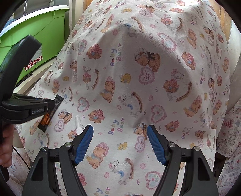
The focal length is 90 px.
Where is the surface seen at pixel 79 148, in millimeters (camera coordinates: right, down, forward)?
(-36, 41, 67)

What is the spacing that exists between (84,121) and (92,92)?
0.207 ft

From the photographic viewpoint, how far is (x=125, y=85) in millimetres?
148

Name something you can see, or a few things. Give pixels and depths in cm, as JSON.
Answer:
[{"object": "worktop", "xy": [150, 45], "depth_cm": 10.4}]

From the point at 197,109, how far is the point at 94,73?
0.673 ft

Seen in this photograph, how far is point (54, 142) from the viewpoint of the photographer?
13.2cm

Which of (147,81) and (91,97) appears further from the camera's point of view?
(91,97)

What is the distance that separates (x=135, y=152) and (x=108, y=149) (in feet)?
0.149

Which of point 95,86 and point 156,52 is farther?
point 95,86

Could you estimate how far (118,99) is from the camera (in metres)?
0.167

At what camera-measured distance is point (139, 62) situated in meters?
0.125

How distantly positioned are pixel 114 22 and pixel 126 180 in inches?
9.99

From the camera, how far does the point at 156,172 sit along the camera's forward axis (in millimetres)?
114

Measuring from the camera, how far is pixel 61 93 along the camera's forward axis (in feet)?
0.692

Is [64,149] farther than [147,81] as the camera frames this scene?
No

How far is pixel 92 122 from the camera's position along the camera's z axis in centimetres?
17.4

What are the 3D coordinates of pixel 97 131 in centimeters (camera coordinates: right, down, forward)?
(-4.3, 5.6, 16.2)

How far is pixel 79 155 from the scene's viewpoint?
0.065 meters
